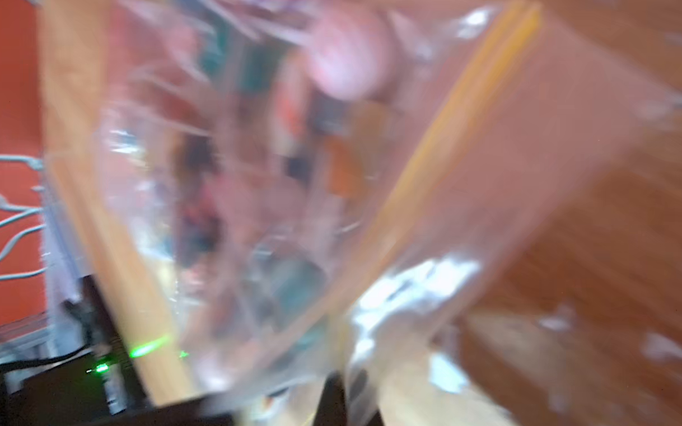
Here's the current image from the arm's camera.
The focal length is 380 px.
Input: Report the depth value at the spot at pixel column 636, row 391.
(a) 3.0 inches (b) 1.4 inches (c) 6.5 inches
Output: a
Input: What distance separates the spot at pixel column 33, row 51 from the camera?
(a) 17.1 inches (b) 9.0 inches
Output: a
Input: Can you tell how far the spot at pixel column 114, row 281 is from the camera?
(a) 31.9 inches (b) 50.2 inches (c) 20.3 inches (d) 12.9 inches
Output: d
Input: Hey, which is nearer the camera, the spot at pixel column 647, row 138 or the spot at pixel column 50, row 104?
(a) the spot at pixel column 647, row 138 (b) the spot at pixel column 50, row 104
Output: a
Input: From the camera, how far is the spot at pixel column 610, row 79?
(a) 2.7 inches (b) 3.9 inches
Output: a
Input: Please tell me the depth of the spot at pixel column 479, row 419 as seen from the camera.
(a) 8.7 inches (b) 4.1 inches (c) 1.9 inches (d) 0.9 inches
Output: b
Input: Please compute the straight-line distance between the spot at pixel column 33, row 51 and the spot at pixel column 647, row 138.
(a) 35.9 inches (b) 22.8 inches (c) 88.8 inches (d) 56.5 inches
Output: b
